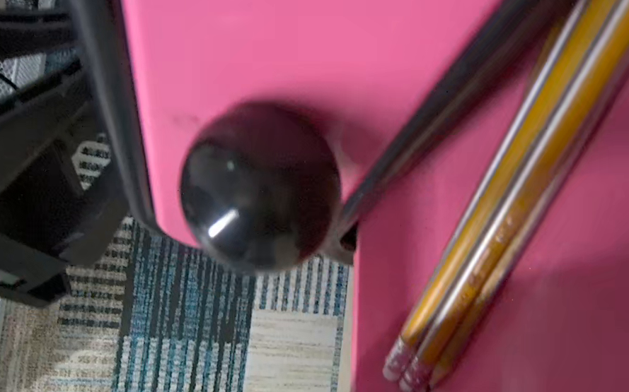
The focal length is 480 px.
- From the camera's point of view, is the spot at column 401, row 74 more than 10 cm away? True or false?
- False
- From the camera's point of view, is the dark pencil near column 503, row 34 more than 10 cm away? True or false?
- False
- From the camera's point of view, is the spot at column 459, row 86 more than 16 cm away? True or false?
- False
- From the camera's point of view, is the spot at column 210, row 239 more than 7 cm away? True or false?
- True
